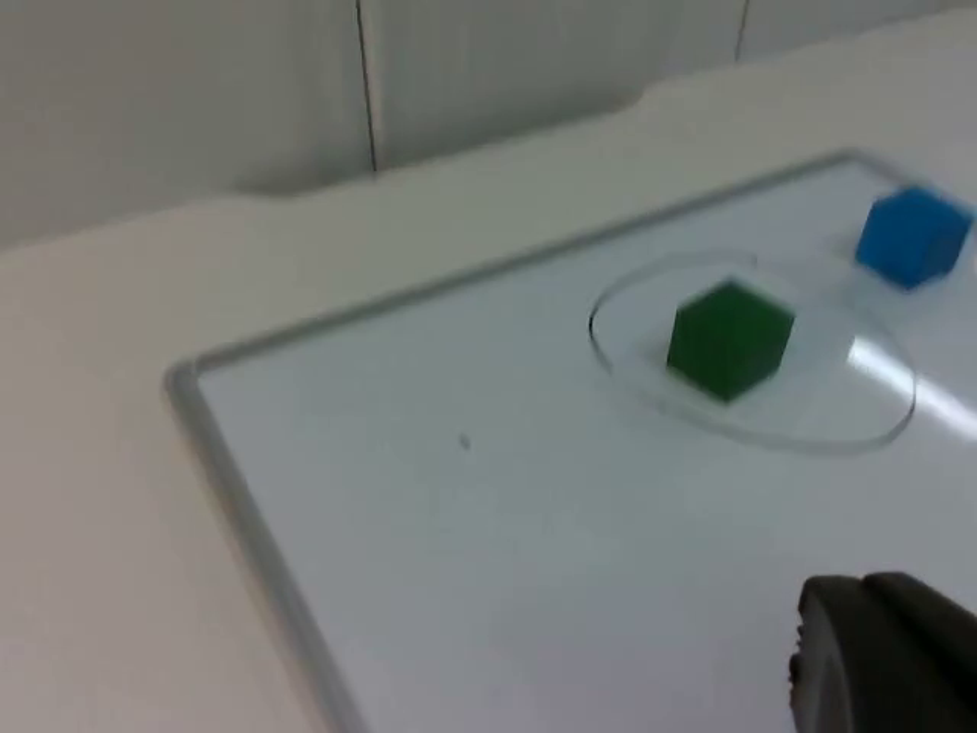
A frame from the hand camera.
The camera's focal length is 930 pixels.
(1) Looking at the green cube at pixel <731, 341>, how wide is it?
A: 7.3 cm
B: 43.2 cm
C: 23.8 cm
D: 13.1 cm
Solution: A
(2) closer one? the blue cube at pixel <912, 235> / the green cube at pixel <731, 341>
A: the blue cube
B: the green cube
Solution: B
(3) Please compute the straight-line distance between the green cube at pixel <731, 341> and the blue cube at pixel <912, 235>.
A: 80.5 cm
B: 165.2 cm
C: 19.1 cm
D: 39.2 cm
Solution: C
